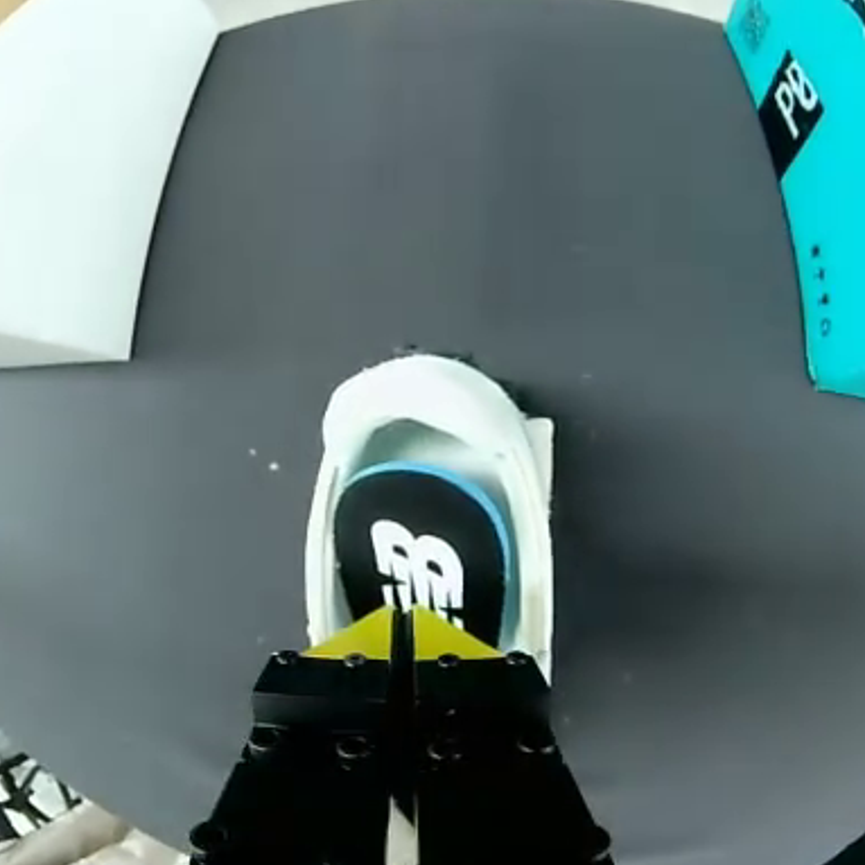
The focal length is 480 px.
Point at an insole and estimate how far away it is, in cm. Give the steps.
Pixel: (418, 536)
Opposite edges: (336, 531), (508, 565)
Apparent span = √((508 - 336)² + (565 - 531)²) = 175 px
Physical span ≈ 5.3 cm
Distance = focal length · physical span / apparent span = 480 · 5.3 / 175 = 14.5 cm
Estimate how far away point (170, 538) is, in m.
0.257
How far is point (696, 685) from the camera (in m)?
0.193
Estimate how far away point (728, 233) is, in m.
0.201
